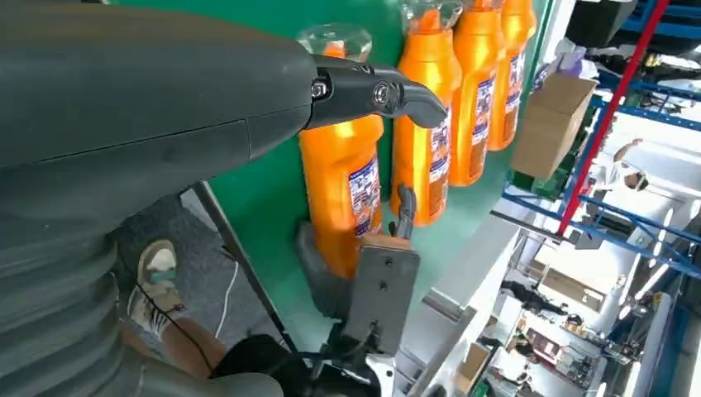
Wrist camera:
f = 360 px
Prompt: Range to the point at (363, 276)? Answer in inches. Number only.
Response: 13.1

Prompt: As seen in the photo, which lies farther from the camera: the point at (302, 28) or the point at (306, 203)?
Response: point at (306, 203)

Prompt: How much distance lies between the point at (306, 203) and the point at (179, 285), point to point? Answer in inches. Number only.
Response: 40.8

